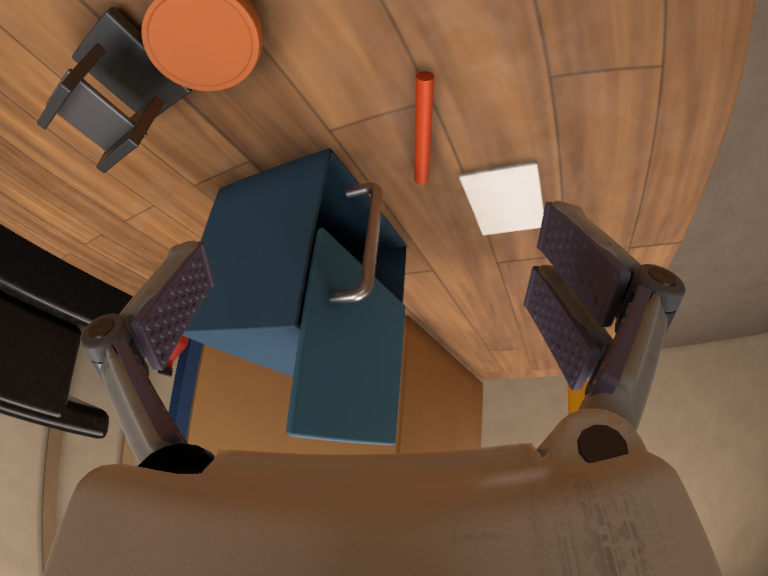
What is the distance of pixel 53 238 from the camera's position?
60.8cm

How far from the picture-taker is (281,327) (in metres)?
0.305

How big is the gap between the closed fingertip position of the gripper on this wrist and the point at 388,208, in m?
0.358

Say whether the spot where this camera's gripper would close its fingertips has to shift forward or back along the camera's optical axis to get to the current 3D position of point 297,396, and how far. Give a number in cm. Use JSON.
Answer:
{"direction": "forward", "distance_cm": 15.0}

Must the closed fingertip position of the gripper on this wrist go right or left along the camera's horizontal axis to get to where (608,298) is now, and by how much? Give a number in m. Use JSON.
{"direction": "right", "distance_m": 0.063}

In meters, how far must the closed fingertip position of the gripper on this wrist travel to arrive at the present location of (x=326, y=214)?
0.378

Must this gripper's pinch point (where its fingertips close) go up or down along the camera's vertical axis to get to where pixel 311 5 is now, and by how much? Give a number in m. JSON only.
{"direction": "up", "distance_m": 0.206}

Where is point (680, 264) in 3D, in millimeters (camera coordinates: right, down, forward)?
(2035, -161, 1998)

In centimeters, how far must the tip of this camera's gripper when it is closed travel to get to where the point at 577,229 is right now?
6.9

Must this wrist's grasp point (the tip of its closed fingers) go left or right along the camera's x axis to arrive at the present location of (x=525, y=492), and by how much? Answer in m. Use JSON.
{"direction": "right", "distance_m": 0.020}

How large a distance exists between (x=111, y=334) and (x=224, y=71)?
0.262 meters

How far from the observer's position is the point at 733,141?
3.338 ft

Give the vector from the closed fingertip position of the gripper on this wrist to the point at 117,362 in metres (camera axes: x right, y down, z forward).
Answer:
(-0.058, 0.028, -0.059)

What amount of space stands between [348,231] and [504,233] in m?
0.221

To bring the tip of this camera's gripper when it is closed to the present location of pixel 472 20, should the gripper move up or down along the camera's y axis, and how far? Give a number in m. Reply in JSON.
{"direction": "up", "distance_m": 0.193}

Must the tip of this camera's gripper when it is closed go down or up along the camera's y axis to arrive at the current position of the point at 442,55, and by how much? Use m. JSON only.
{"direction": "up", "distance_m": 0.180}

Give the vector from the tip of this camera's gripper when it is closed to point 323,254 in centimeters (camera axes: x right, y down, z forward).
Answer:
(-5.1, -2.0, 20.6)

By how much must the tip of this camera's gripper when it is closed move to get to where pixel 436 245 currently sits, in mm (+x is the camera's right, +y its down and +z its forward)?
(83, -53, 422)

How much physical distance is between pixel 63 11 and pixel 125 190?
307mm

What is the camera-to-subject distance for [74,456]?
1.716 meters
